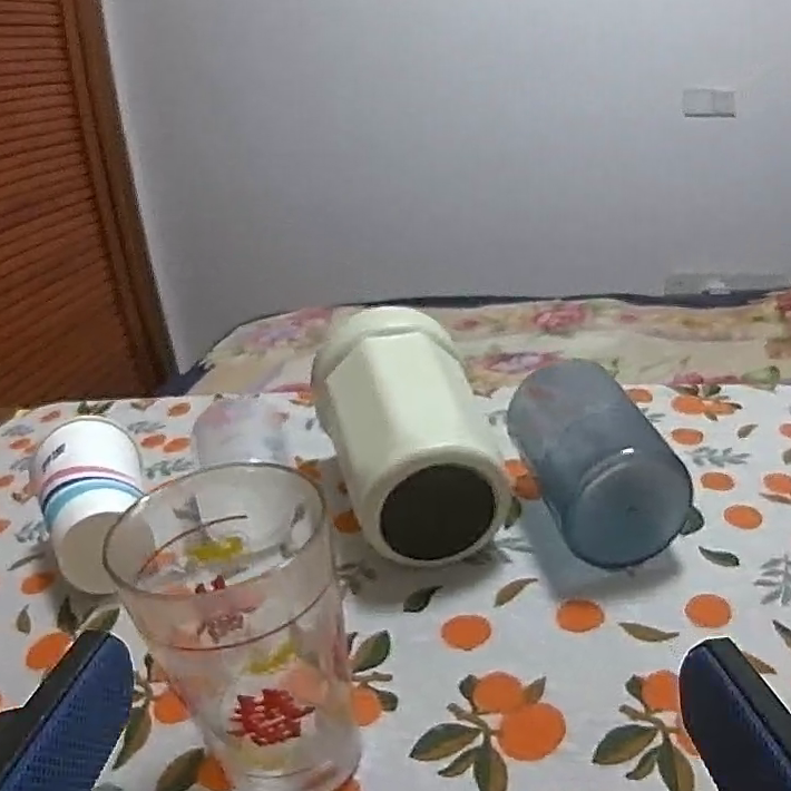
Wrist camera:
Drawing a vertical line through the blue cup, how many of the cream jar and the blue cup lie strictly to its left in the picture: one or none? One.
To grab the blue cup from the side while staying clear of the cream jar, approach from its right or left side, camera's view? Right.
